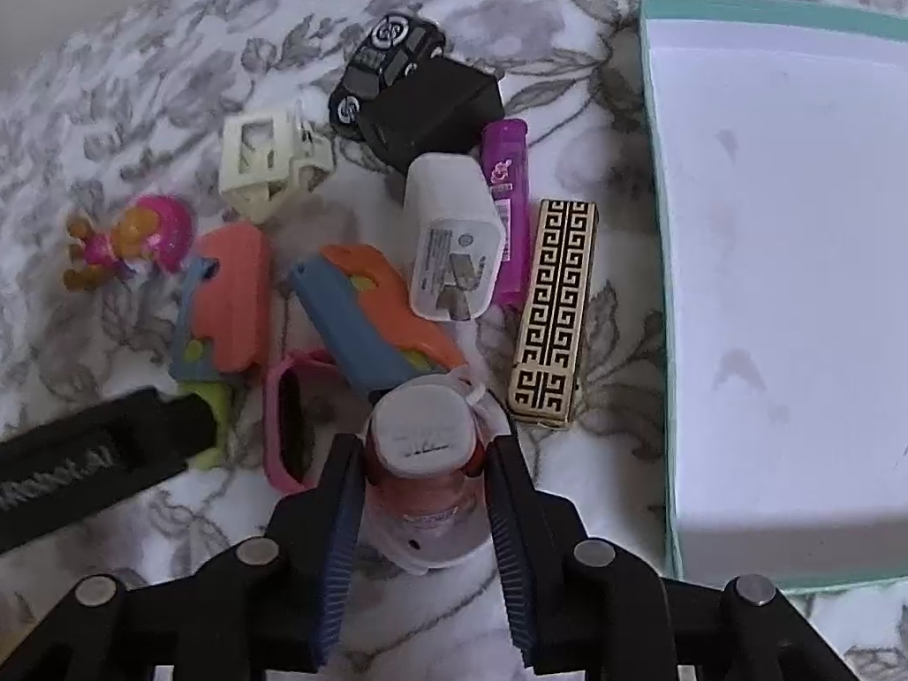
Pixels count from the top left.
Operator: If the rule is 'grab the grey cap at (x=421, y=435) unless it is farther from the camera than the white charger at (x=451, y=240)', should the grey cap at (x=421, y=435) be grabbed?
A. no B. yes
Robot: B.
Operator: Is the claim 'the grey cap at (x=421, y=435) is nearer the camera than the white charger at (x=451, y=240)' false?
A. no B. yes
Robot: A.
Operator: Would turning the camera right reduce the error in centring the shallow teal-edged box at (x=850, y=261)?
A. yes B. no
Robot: A.
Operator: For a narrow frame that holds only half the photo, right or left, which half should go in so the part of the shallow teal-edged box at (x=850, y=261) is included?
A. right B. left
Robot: A.
